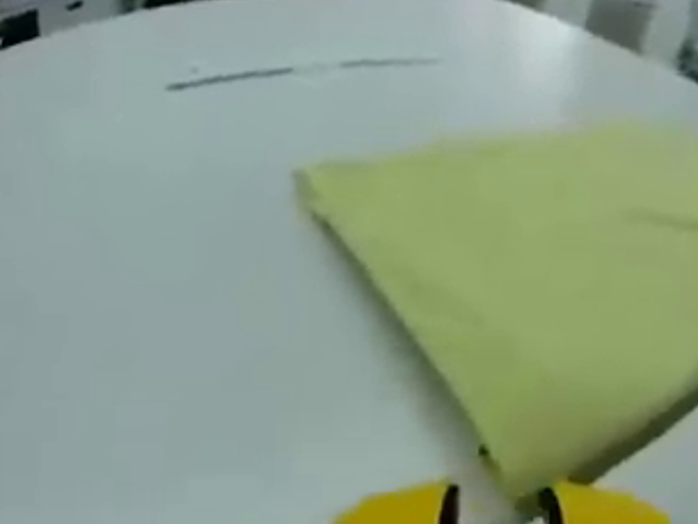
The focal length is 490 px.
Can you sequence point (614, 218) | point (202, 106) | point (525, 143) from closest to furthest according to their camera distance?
point (614, 218) < point (525, 143) < point (202, 106)

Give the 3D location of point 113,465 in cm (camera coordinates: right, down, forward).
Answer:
(-8.6, 6.6, 14.3)

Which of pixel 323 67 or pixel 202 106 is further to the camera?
pixel 323 67

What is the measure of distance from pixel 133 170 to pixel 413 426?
0.250m

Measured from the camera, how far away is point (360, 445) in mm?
151

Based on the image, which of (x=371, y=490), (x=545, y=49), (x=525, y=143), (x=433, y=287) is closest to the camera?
(x=371, y=490)

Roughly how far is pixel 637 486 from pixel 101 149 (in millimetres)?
383

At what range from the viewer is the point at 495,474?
138mm

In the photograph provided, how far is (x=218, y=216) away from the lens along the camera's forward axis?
25.6 cm

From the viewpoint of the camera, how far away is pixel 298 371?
0.175 metres

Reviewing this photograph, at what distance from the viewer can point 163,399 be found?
16.5cm

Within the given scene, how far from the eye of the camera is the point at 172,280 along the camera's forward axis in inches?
8.47

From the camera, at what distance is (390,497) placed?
3.87 inches

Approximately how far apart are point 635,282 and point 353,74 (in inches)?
13.43

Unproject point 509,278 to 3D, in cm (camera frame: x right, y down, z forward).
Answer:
(7.0, 0.7, 20.6)

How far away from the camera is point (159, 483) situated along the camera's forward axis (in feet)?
0.457

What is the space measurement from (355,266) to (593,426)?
0.403ft

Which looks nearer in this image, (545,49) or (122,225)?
(122,225)

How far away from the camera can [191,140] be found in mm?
332

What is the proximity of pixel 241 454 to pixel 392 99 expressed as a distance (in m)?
0.324

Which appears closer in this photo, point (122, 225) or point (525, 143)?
point (122, 225)

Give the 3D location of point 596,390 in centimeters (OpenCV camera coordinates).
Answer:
(8.8, 4.7, 15.6)

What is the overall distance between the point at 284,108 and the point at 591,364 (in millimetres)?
303
